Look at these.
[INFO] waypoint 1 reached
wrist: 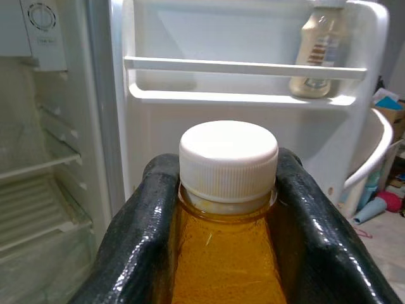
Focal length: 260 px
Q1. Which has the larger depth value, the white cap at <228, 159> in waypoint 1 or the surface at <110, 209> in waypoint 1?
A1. The surface at <110, 209> in waypoint 1.

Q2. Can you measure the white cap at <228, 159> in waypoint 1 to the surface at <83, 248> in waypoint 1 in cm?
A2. 71.2 centimeters.

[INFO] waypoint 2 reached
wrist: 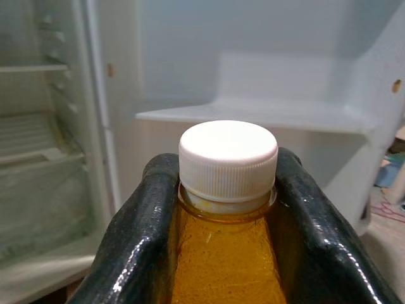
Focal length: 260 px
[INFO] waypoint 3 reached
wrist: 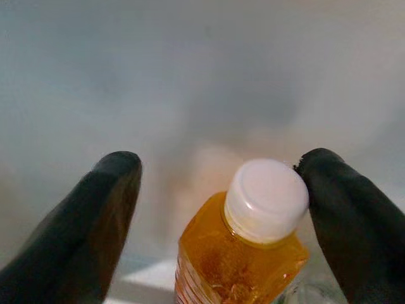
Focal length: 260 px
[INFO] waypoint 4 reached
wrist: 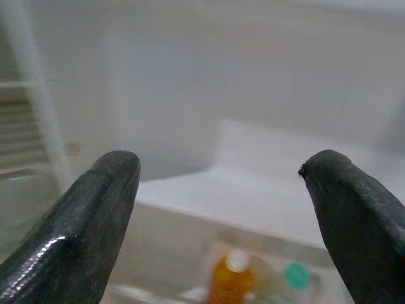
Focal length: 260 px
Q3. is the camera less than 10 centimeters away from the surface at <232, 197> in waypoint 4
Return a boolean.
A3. False

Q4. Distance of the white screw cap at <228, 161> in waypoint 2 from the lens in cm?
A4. 6.1 centimeters.

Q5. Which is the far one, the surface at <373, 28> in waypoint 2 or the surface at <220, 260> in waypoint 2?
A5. The surface at <373, 28> in waypoint 2.

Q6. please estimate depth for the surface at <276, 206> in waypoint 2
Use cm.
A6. 7.3 centimeters.

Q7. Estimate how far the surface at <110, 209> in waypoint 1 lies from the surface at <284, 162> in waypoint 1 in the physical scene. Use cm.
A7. 52.7 centimeters.

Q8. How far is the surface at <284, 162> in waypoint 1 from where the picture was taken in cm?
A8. 8.0 centimeters.

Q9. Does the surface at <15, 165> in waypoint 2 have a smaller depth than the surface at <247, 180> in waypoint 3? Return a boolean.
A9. False

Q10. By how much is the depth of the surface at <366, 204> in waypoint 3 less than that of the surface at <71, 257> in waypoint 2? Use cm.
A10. 50.5 centimeters.

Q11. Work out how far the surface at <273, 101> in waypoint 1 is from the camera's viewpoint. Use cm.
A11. 37.9 centimeters.

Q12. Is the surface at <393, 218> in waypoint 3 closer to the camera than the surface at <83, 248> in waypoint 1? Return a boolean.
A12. True

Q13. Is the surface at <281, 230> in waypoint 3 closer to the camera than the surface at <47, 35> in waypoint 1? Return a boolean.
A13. True

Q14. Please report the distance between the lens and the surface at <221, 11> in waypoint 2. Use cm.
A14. 33.7 centimeters.

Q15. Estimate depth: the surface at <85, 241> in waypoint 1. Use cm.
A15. 64.4 centimeters.

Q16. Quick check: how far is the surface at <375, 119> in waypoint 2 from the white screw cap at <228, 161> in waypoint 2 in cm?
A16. 32.7 centimeters.

